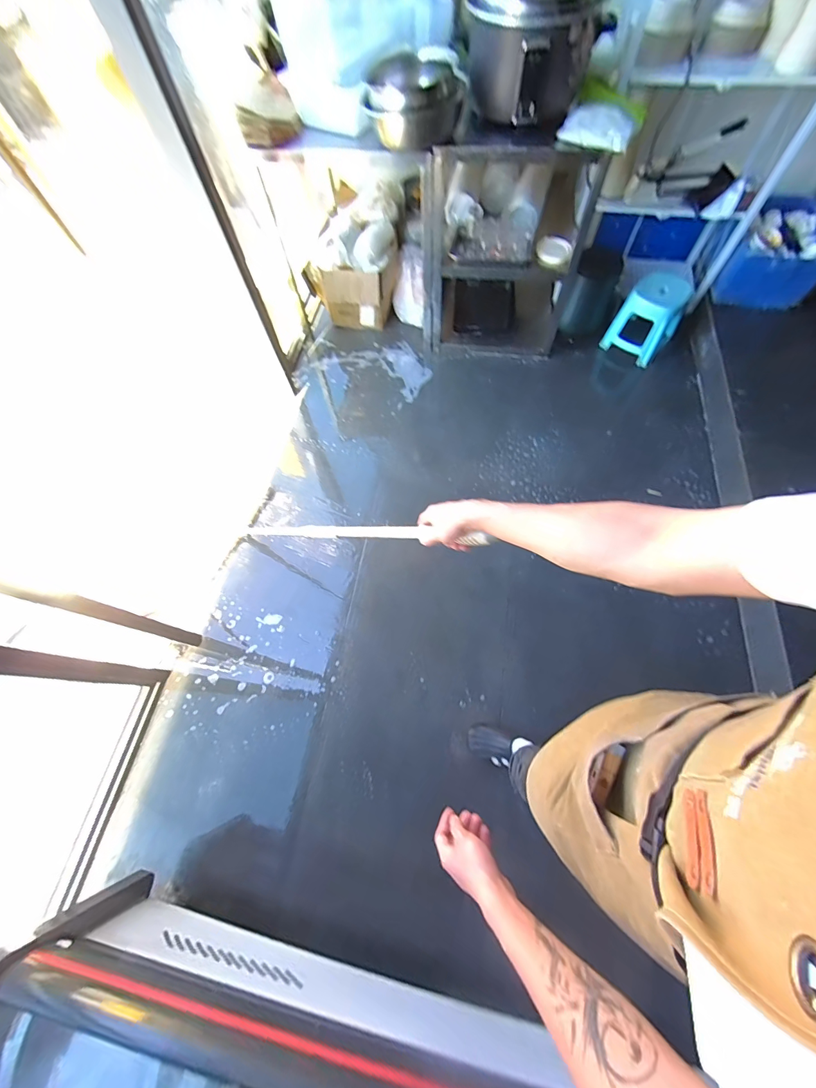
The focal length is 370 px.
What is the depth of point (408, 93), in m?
1.050
